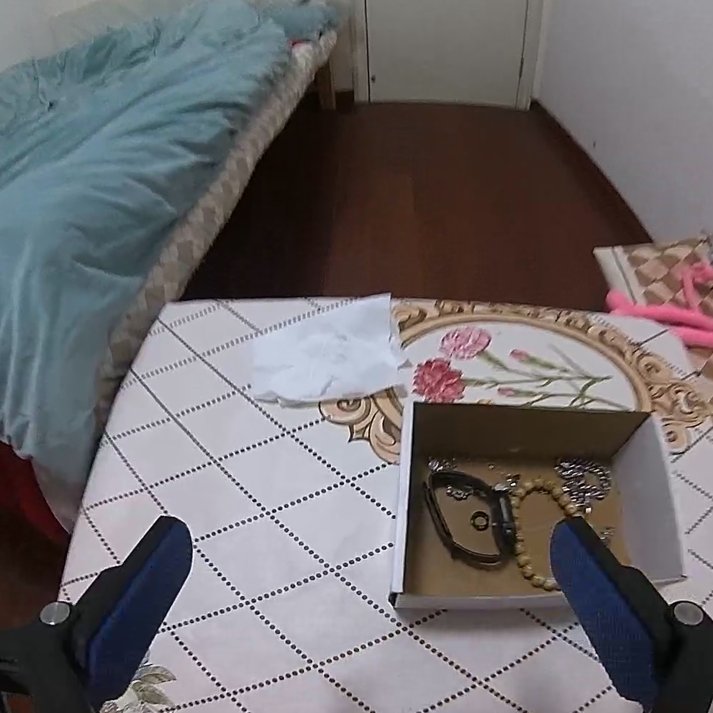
(1) What would a ruler say the white tissue is, lengthwise?
Solution: The span of the white tissue along its longest direction is 131 mm.
(2) How far back from the lens is the pink plush?
Solution: The distance between the lens and the pink plush is 674 mm.
(3) What is the true 3D distance from the white lattice-patterned cloth near x=283, y=687 to the white tissue near x=343, y=352?
Solution: The segment joining the white lattice-patterned cloth near x=283, y=687 and the white tissue near x=343, y=352 has a length of 270 mm.
(4) Can you see whether the white cardboard box or the white tissue is farther from the camera?
Solution: For the white cardboard box versus the white tissue, the deeper object is the white tissue.
